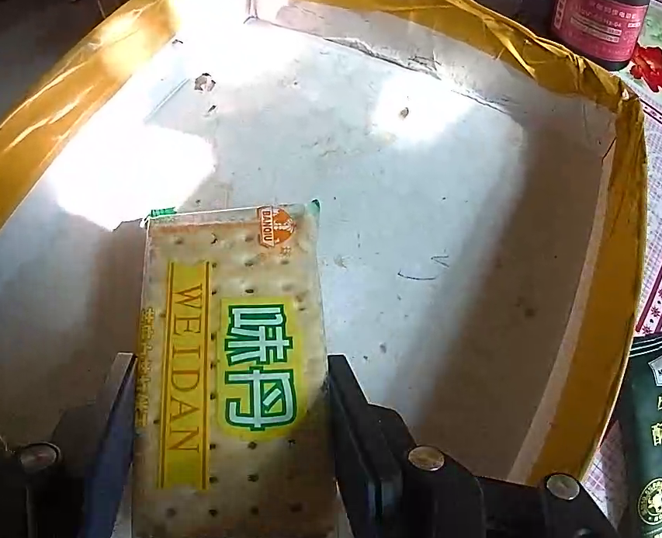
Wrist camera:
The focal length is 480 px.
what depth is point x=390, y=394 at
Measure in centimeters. about 13.6 centimeters
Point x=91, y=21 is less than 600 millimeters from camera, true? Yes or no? no
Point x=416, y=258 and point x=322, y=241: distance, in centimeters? about 3.2 centimeters
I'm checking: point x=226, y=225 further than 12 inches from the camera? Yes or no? no
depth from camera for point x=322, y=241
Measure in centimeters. about 16.0 centimeters
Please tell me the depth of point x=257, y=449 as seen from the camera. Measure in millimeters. about 104 millimeters
